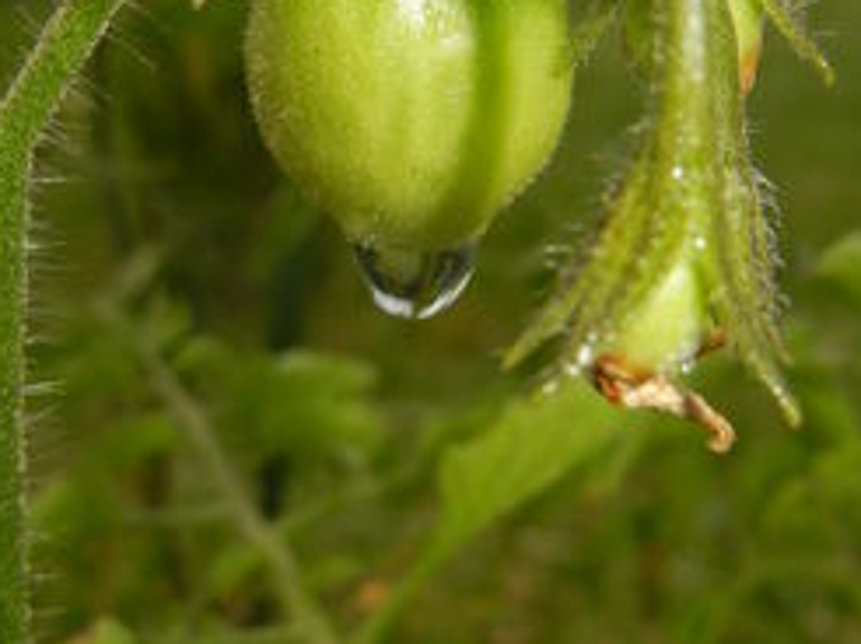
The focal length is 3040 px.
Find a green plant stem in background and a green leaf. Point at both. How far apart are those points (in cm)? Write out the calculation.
Green plant stem in background: pixel (320, 638), depth ≈ 22.0 cm
Green leaf: pixel (523, 460), depth ≈ 20.6 cm
Difference in the image plane ≈ 2.0 cm
Depth difference = 22.0 − 20.6 = 1.4 cm
Straight-line distance = √(difference in the image plane² + depth difference²) = √(2.0² + 1.4²) = 2.4 cm
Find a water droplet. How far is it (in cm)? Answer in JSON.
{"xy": [414, 278], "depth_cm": 16.9}
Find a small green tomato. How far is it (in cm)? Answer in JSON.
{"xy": [411, 82], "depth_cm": 15.6}
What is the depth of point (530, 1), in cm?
15.7
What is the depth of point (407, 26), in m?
0.15
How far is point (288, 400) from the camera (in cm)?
24.0
